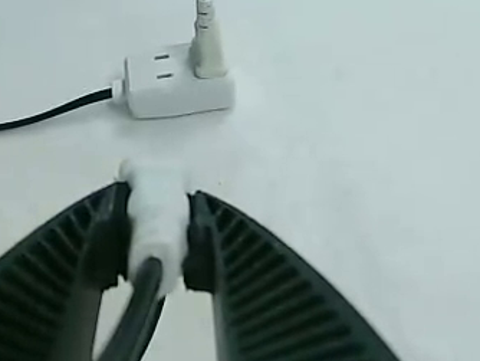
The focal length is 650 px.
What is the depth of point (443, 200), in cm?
25.4
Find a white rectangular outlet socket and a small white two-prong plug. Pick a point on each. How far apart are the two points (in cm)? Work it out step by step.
White rectangular outlet socket: pixel (168, 92), depth ≈ 28.6 cm
Small white two-prong plug: pixel (154, 187), depth ≈ 12.9 cm
Difference in the image plane ≈ 2.1 cm
Depth difference = 28.6 - 12.9 = 15.7 cm
Total distance = √(difference in the image plane² + depth difference²) = √(2.1² + 15.7²) = 15.8 cm
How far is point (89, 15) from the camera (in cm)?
34.6
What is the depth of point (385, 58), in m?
0.300
